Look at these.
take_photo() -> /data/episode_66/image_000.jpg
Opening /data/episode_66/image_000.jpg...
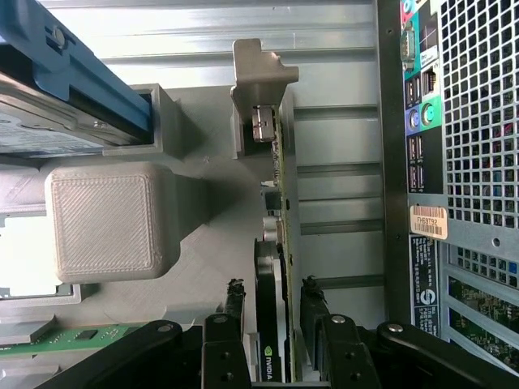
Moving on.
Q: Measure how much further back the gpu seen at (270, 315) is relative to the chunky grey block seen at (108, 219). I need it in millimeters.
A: 68 millimetres, approximately.
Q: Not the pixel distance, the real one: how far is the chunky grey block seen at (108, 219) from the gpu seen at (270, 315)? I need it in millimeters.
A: The distance is about 92 millimetres.
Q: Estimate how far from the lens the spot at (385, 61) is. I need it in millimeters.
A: Close to 203 millimetres.
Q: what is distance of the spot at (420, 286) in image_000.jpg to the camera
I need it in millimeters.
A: It's 210 millimetres away.
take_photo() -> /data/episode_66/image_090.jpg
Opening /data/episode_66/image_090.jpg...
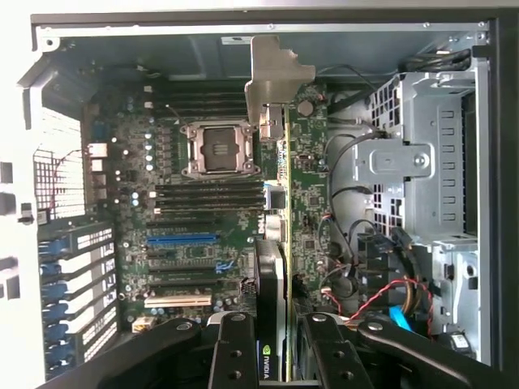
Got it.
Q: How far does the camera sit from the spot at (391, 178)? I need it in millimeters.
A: 351 millimetres, roughly.
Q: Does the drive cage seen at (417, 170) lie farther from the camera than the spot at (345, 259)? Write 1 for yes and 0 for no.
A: 0
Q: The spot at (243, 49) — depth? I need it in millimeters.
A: Looks like 330 millimetres.
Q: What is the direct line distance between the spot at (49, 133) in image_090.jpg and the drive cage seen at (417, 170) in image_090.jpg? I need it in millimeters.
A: Straight line: 385 millimetres.
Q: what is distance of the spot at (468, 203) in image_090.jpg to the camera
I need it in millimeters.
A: The spot at (468, 203) in image_090.jpg sits about 352 millimetres away.
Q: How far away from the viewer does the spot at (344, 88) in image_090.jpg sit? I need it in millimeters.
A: 436 millimetres or so.
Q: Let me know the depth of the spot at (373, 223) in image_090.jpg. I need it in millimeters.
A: It's 440 millimetres away.
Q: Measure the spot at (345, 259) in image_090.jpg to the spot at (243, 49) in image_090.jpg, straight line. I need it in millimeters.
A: Around 293 millimetres.
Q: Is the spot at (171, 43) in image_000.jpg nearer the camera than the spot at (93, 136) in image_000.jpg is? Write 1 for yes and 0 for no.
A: 0
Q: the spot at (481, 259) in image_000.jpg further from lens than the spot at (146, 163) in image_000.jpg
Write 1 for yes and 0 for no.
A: 1
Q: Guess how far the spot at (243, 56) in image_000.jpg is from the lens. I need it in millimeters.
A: 93 millimetres from the camera.
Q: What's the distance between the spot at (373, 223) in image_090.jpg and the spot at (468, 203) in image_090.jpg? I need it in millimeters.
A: I'd say 120 millimetres.
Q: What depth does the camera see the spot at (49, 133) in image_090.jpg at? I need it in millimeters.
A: I'd say 310 millimetres.
